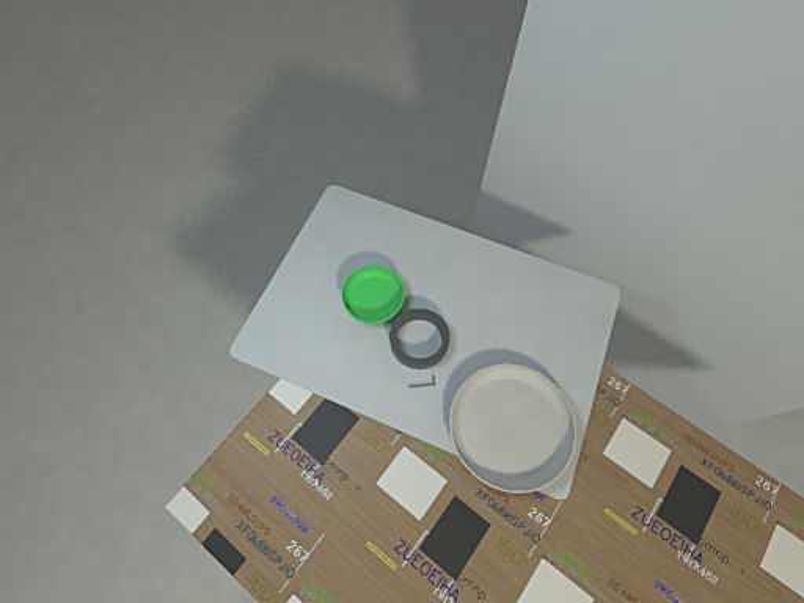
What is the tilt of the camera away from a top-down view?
24°.
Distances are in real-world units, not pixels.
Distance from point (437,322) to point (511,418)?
19 centimetres.
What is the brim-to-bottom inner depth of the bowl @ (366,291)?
2 centimetres.
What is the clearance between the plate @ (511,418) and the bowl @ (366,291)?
16 centimetres.
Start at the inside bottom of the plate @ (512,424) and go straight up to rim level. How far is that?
2 centimetres.
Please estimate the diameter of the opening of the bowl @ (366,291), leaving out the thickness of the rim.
10 centimetres.
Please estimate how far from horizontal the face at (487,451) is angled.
0°.
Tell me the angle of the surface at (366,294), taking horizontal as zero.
0°.
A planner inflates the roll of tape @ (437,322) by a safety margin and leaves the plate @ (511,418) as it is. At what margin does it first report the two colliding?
5 centimetres.
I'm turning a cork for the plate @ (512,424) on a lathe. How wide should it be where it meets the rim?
19 centimetres.
